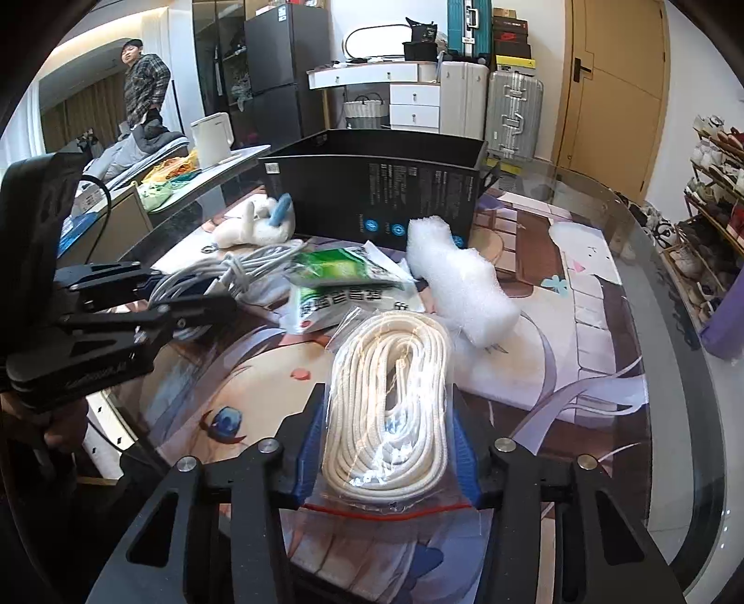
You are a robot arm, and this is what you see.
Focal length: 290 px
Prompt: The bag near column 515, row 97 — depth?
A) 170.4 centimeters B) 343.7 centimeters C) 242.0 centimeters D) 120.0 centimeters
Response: D

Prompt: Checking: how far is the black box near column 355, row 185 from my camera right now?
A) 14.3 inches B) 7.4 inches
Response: B

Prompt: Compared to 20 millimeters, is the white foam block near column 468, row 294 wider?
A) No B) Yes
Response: B

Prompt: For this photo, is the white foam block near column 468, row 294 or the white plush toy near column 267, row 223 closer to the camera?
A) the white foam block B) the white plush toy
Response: A

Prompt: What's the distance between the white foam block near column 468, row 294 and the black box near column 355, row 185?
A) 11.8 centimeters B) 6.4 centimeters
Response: A

